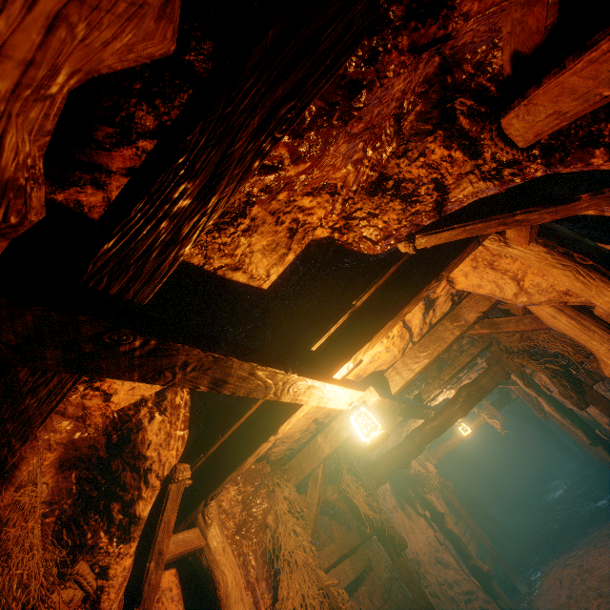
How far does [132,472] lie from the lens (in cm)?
237

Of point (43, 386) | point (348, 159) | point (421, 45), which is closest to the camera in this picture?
point (421, 45)

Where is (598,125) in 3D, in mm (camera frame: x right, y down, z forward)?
(1248, -765, 1299)

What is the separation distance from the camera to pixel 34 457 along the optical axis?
179cm

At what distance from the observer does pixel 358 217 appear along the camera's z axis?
6.67 ft

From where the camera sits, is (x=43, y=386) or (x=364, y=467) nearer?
(x=43, y=386)

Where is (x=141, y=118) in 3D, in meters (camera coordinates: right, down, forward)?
(-0.59, -0.68, 1.11)

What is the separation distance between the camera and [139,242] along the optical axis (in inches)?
44.3

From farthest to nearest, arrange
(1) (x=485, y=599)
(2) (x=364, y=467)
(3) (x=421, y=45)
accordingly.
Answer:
(1) (x=485, y=599), (2) (x=364, y=467), (3) (x=421, y=45)

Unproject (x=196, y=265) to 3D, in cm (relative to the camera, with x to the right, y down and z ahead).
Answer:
(-60, -22, 168)

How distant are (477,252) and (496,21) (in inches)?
86.2

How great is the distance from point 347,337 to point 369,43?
79.1 inches

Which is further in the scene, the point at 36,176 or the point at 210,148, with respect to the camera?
the point at 210,148

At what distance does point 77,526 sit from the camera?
2244 millimetres

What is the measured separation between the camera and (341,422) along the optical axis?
13.8 ft

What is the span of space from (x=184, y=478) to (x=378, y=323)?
2.14 meters

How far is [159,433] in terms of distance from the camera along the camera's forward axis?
7.81 feet

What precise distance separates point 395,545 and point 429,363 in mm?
3809

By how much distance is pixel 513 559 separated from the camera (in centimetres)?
1100

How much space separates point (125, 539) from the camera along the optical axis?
232cm

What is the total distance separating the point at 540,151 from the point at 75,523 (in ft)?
12.3

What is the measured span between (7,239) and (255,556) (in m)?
4.30

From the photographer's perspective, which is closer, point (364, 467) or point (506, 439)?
point (364, 467)
